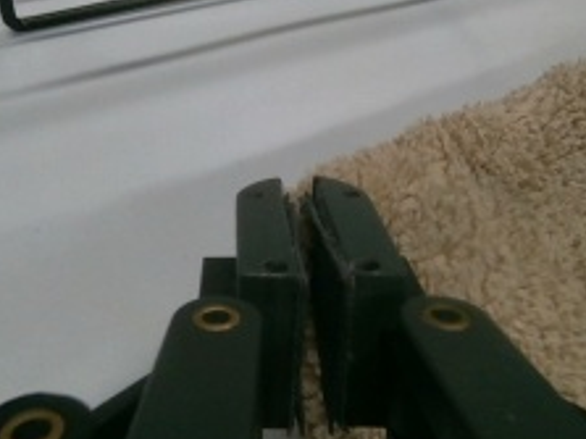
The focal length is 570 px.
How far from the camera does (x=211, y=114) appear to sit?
0.18 metres

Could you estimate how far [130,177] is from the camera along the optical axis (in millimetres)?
156

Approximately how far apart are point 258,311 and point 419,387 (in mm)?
20

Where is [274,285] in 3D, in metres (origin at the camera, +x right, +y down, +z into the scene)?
(-0.003, 0.009, 0.076)

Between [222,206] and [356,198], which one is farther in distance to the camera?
[222,206]

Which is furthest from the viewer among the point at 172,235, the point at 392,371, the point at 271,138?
the point at 271,138

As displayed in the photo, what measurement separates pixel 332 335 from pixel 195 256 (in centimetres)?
7.5

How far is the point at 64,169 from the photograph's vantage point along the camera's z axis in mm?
151

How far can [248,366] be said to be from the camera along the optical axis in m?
0.06

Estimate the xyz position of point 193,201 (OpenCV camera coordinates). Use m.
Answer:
(-0.028, -0.005, 0.159)

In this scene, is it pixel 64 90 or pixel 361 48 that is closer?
pixel 64 90

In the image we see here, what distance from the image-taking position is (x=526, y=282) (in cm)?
12.6

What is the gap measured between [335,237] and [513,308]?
6.1 cm

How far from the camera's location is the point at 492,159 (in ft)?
0.40

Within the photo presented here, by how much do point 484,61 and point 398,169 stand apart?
13.6 cm

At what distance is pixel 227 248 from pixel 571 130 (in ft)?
0.28

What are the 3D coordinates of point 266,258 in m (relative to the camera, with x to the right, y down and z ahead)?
(-0.004, 0.005, 0.079)

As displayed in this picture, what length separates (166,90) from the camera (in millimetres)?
176

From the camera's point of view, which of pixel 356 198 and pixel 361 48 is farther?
pixel 361 48

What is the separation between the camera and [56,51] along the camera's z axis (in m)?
0.17

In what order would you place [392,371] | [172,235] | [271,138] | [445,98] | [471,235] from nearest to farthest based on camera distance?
[392,371] < [471,235] < [172,235] < [271,138] < [445,98]

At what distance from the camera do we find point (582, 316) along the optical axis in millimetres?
125

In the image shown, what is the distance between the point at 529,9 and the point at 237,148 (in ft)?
0.54
